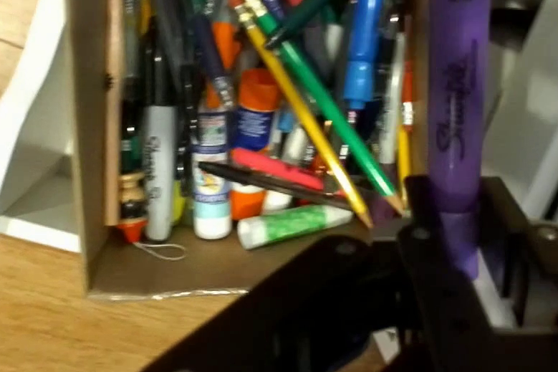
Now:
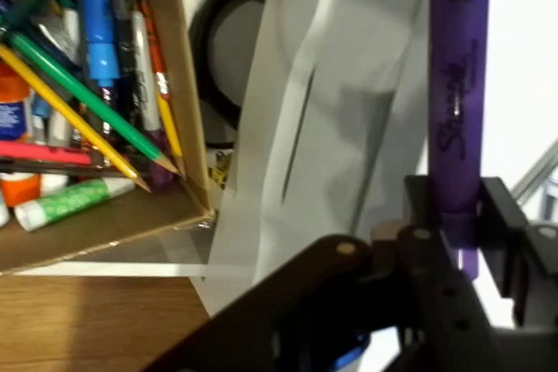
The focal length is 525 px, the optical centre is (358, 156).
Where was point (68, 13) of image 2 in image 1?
[332, 28]
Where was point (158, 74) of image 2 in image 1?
[405, 104]
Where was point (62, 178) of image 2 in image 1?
[287, 198]
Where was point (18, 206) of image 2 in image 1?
[243, 220]
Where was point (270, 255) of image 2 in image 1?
hidden
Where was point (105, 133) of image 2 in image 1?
[341, 158]
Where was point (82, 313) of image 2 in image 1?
hidden
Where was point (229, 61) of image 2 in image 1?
hidden
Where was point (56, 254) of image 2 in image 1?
hidden
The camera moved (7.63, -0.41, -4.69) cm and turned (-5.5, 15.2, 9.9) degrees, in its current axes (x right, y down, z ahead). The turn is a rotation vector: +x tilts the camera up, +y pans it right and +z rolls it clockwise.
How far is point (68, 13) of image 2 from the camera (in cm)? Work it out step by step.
In image 1: (332, 28)
Lens distortion: small
Corrected for the turn = (332, 28) rotated by (5.5, -15.2, -9.9) degrees = (156, -16)
Disparity in x = 156 − 68 = 88 px
Pixels from centre = 156 − 358 = -202 px
Depth = (focal length × move right − pixels from centre × move ahead) ÷ disparity = (525 × 7.63 − (-202) × (-4.69)) ÷ 88 = (4005.75 − 947.38) ÷ 88 = 3058.37 ÷ 88 = 34.8 cm
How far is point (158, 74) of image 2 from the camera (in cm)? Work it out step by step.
In image 1: (405, 104)
Lens distortion: small
Corrected for the turn = (405, 104) rotated by (5.5, -15.2, -9.9) degrees = (250, 56)
Disparity in x = 250 − 158 = 92 px
Pixels from centre = 250 − 358 = -108 px
Depth = (focal length × move right − pixels from centre × move ahead) ÷ disparity = (525 × 7.63 − (-108) × (-4.69)) ÷ 92 = (4005.75 − 506.52) ÷ 92 = 3499.23 ÷ 92 = 38.0 cm
